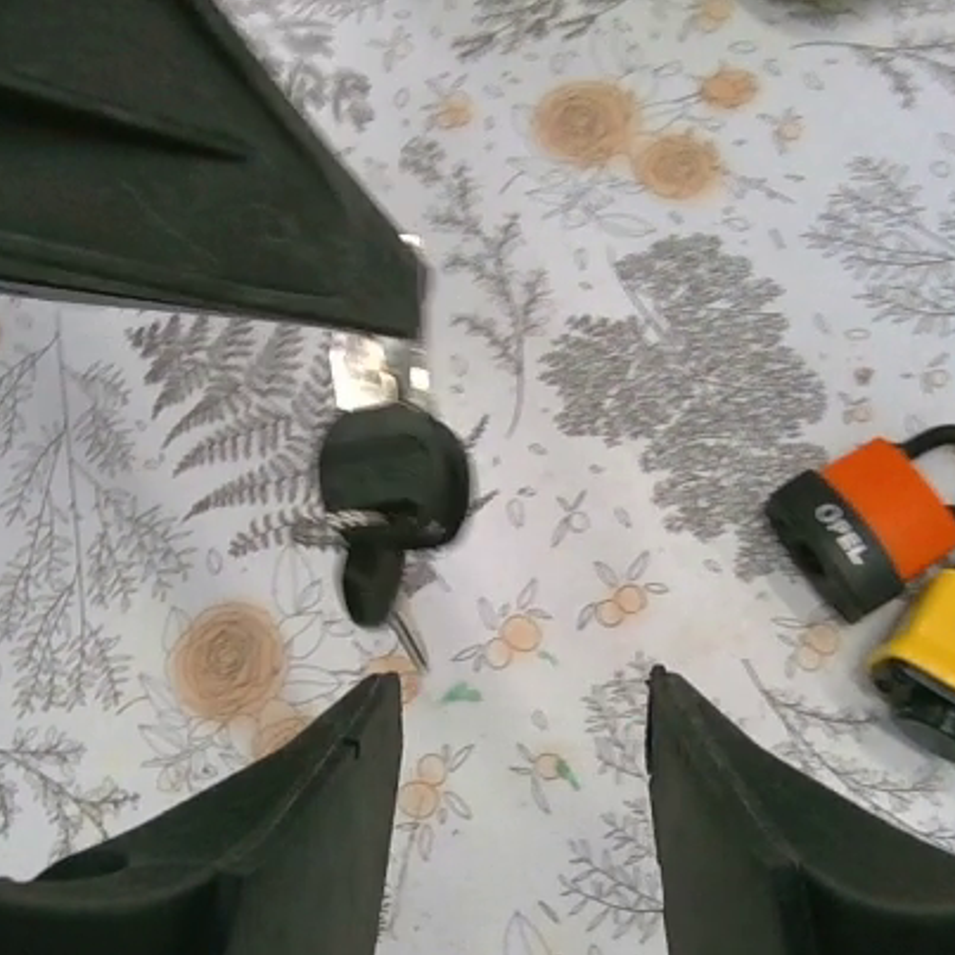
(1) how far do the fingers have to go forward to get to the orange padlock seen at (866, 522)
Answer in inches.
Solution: About 4.2 in.
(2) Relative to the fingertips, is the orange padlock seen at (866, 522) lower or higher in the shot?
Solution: Higher.
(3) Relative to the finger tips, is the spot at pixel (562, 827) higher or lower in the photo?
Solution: Lower.
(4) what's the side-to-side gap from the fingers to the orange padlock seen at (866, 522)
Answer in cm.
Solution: Right: 9.9 cm.
